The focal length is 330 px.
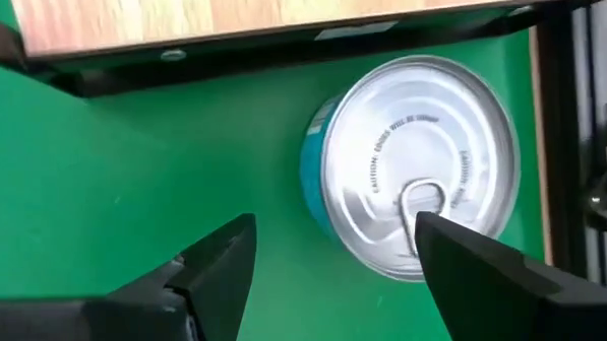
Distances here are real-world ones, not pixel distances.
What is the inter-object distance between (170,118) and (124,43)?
0.05m

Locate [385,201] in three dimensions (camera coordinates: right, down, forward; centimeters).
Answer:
(3.2, 1.2, 12.8)

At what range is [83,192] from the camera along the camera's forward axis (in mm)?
126

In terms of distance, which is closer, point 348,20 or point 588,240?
point 348,20

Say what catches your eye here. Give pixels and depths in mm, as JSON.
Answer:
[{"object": "lone blue can", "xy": [414, 165], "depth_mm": 132}]

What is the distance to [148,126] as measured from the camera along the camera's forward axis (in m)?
0.13

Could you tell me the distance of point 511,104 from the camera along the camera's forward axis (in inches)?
7.03

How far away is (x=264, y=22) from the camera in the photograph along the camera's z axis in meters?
0.10

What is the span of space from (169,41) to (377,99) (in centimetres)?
7.3

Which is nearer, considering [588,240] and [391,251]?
[391,251]

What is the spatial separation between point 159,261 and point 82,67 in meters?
0.08

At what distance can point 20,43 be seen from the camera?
0.276 ft

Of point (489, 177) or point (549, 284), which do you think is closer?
point (549, 284)

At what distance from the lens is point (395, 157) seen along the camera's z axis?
130 mm

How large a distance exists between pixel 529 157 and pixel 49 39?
215 mm

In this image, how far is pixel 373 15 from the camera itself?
10.9cm

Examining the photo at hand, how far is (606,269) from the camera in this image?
7.16 inches

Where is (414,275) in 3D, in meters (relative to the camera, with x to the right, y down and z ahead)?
(0.043, 0.041, 0.129)
